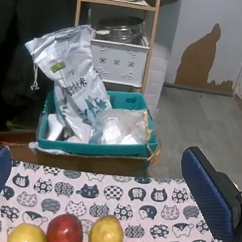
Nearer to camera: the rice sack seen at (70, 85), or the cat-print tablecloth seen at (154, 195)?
The cat-print tablecloth
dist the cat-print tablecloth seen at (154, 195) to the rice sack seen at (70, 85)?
38.5 centimetres
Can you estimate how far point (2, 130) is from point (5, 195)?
62.3 centimetres
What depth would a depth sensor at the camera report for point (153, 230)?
43.4 centimetres
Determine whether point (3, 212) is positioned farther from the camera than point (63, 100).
Nope
